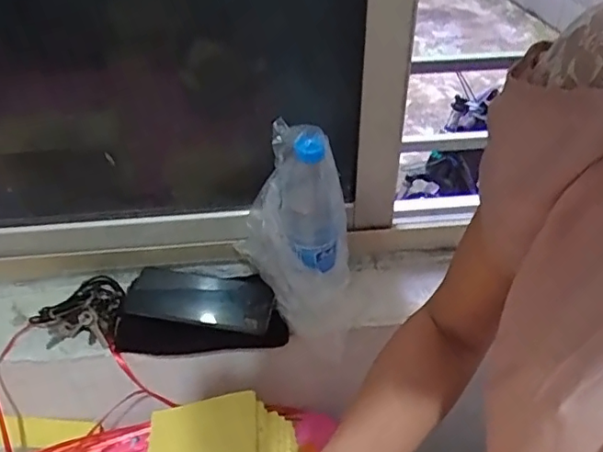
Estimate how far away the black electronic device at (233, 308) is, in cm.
69.8
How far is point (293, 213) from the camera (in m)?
0.60
